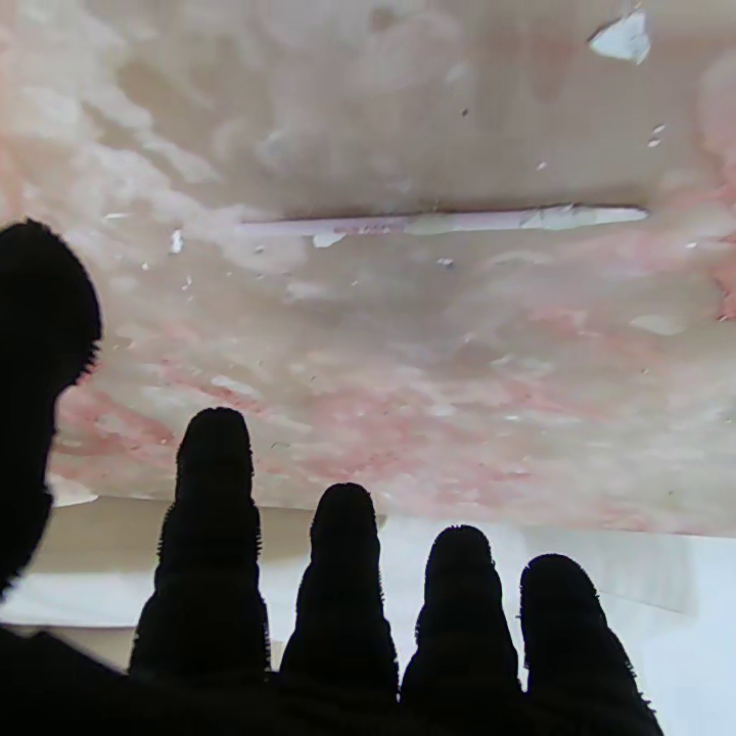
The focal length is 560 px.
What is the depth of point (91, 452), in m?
0.544
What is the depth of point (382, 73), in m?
0.161
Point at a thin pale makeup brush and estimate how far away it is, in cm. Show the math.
Pixel: (443, 222)
Opposite edges: (258, 236), (647, 214)
Apparent size = sqrt((647 - 258)**2 + (236 - 214)**2) = 390 px
True size ~ 14.2 cm
Depth = focal length * true size / apparent size = 560 * 14.2 / 390 = 20.4 cm
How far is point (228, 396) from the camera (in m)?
0.382
